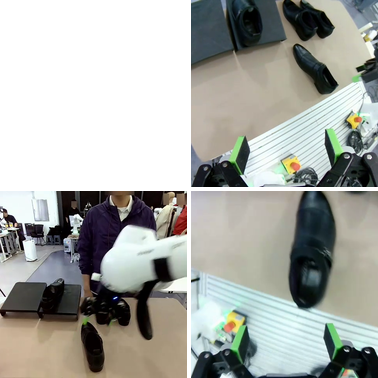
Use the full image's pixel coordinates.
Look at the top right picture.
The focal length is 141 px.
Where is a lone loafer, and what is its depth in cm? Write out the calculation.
Location: (315, 70)
Endpoints: (295, 44), (332, 91)
Size in the image = sqrt((332 - 295)^2 + (91 - 44)^2) = 60 px
Actual size ≈ 26.9 cm
Depth = focal length * actual size / size in the image = 141 * 26.9 / 60 = 63.2 cm
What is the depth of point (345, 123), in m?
0.870
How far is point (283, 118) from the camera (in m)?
0.578
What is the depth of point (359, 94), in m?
0.954
